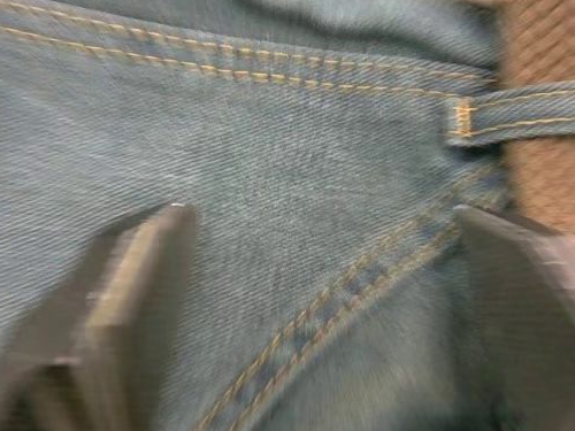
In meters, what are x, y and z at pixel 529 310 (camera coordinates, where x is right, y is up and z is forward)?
(0.038, -0.015, 0.071)

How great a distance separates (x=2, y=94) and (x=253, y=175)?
57mm

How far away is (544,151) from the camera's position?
3.83 inches

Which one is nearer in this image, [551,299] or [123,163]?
[551,299]

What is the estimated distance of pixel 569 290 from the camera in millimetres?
63

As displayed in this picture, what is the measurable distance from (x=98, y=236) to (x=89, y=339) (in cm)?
2.1

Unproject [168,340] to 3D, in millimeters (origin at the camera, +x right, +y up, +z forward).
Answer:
(-20, -21, 79)

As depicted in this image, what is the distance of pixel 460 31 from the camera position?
0.354 feet

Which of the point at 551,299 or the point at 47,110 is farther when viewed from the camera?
the point at 47,110

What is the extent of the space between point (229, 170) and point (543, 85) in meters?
0.074

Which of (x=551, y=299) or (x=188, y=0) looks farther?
(x=188, y=0)

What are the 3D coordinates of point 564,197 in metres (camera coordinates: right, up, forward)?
(0.060, 0.004, 0.096)

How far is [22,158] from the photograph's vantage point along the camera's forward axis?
0.099 m

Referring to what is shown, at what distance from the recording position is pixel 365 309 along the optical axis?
0.344ft

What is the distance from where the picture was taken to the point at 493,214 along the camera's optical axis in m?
0.086

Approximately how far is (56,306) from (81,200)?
0.044 m

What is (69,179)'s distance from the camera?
101mm

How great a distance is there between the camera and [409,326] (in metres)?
0.102

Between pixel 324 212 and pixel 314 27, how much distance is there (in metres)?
0.045

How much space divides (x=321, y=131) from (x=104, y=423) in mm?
74

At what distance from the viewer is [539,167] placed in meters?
0.099
